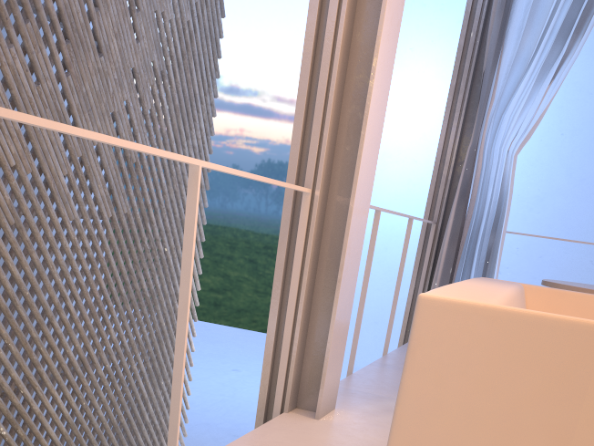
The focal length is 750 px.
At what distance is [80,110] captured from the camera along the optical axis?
3.90 meters

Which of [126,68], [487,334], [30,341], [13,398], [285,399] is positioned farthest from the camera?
[126,68]

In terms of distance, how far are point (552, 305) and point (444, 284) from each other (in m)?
1.35

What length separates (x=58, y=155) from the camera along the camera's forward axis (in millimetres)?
3713

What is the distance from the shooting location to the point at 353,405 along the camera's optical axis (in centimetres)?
198

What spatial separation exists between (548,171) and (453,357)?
8665 millimetres

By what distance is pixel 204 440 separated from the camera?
6.28 m

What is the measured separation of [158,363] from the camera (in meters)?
5.34

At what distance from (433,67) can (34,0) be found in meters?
6.89

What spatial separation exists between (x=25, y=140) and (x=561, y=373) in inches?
110

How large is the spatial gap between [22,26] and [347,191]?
2.06m

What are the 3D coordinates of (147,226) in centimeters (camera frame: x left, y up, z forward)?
(88, -2, 479)

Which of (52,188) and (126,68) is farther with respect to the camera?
(126,68)

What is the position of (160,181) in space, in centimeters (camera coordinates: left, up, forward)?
(82, 22, 498)

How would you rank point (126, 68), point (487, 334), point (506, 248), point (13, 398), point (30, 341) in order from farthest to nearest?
1. point (506, 248)
2. point (126, 68)
3. point (30, 341)
4. point (13, 398)
5. point (487, 334)

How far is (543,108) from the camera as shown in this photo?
3.50 m

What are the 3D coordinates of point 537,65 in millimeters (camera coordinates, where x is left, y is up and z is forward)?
(-934, 549, 3500)

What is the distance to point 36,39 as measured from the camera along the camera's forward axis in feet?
11.6

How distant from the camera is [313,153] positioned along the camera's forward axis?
1.79 metres

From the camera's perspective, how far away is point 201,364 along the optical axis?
9625mm

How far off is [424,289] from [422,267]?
0.09 metres

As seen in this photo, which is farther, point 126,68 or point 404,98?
point 404,98

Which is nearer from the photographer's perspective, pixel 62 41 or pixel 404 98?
pixel 62 41
